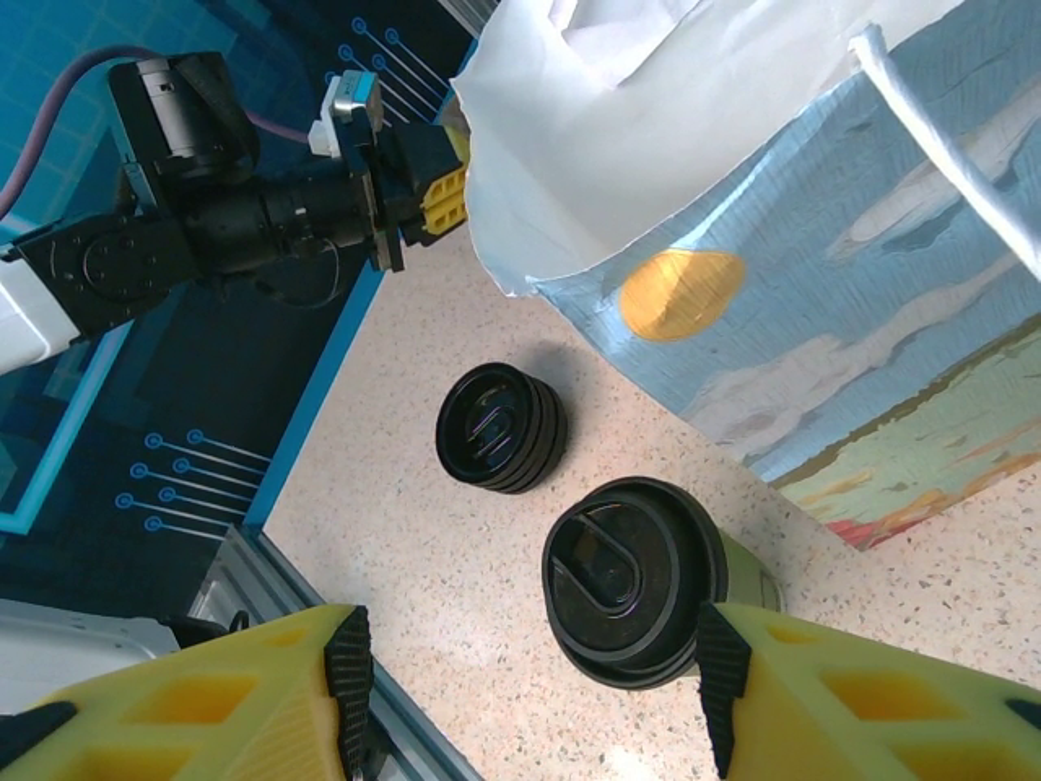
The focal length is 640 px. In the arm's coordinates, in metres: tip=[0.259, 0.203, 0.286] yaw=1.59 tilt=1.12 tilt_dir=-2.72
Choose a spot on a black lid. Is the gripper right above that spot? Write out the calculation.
Black lid: pixel (635, 560)
Spot straight below the gripper: (932, 712)
Error right in the image ≈ -0.071 m
Error up in the image ≈ 0.055 m
Image right, in the arm's axes = (cos(yaw), sin(yaw)) = (cos(1.59), sin(1.59)) = (-0.019, 1.000)
Image up, in the arm's axes = (-sin(yaw), cos(yaw)) = (-1.000, -0.019)
Move = error right × image right + error up × image up = -0.071 × (-0.019, 1.000) + 0.055 × (-1.000, -0.019) = (-0.054, -0.072) m
Target = tip + move = (0.259, 0.203) + (-0.054, -0.072) = (0.205, 0.131) m
Distance to move = √((-0.054)² + (-0.072)²) = 0.090 m
Lined up (within 0.02 m)? 0.090 ≥ 0.02, so no
